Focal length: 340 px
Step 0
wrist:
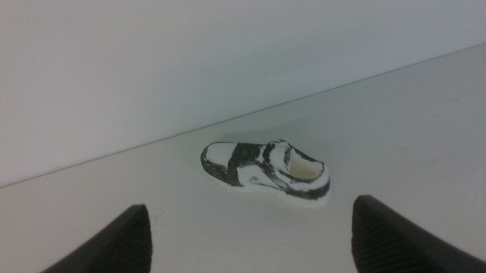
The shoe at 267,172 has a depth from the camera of 399 millimetres.
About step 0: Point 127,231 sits 92 millimetres from the camera.
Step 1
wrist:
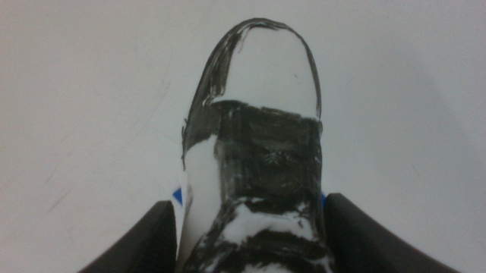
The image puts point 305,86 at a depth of 251 millimetres.
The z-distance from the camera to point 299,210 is 111 millimetres.
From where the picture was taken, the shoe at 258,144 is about 105 millimetres away.
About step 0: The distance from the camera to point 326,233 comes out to 400 millimetres.
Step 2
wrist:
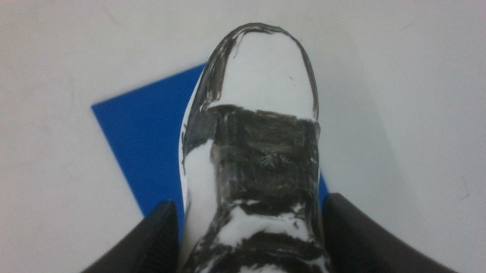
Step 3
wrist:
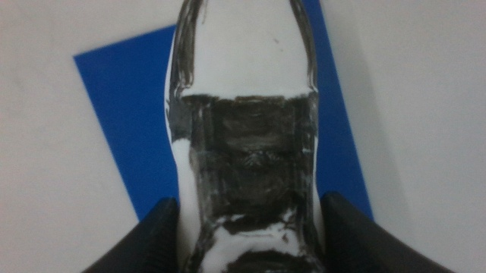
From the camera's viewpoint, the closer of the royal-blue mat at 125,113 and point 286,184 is point 286,184.
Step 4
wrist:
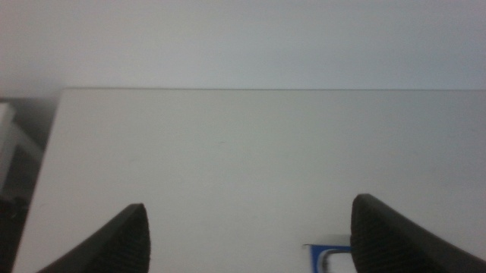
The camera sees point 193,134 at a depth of 594 millimetres.
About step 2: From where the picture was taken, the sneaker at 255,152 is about 101 millimetres away.
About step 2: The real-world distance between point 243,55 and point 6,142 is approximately 129 millimetres.
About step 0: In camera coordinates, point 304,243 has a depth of 394 millimetres.
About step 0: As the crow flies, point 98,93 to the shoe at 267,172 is 221 millimetres.
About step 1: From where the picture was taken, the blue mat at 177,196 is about 261 millimetres away.
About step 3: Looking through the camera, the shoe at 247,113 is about 97 millimetres away.
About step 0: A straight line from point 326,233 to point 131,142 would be 293 millimetres long.
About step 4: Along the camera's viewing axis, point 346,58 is 580 millimetres out.
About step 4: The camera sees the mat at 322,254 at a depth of 477 millimetres.
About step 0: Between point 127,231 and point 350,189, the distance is 381 millimetres.
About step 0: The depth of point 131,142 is 492 millimetres.
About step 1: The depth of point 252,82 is 111 millimetres.
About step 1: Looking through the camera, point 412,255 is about 78 millimetres away.
